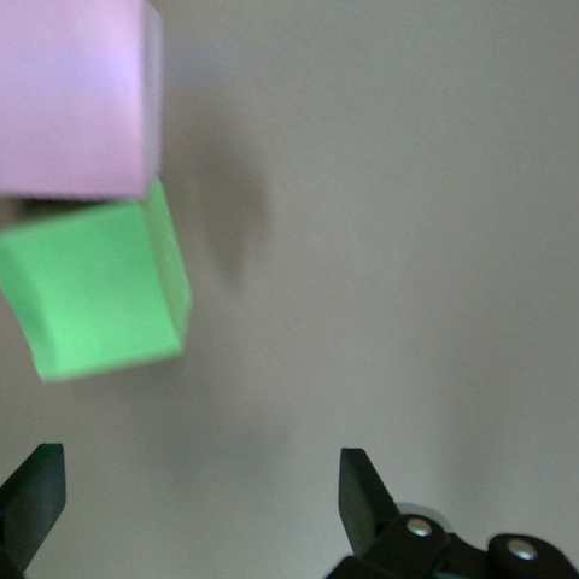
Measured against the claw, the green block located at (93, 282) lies left.
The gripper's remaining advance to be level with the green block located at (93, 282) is 1.3 cm.
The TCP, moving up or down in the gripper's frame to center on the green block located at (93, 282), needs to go 6.6 cm up.
